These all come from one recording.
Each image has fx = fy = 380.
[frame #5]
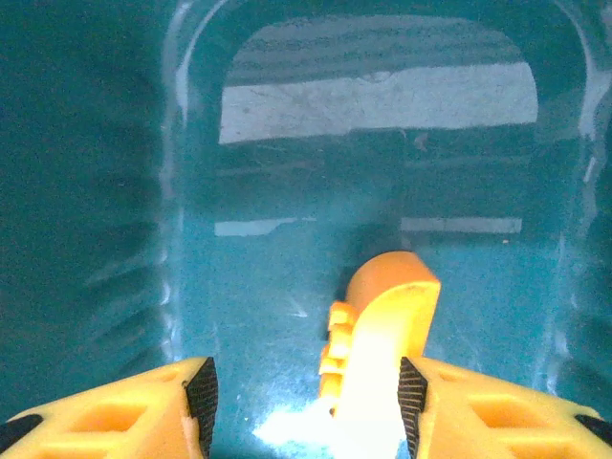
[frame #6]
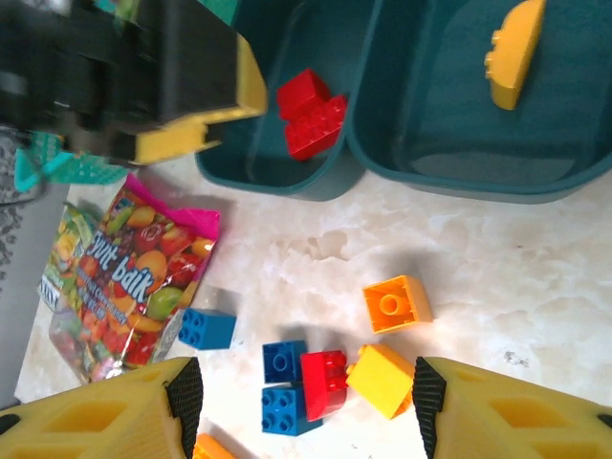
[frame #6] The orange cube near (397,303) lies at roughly 251 mm from the camera.
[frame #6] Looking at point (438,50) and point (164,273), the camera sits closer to point (438,50).
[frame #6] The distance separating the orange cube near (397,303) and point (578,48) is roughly 214 mm.
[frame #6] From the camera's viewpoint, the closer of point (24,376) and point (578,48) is point (578,48).
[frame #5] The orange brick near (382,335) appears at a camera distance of 97 mm.
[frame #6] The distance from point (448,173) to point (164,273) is 281 mm.
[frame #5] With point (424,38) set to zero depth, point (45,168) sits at -25 mm.
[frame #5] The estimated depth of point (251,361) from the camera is 143 mm.
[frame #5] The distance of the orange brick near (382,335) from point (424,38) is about 87 mm.
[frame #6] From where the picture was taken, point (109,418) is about 70 mm away.
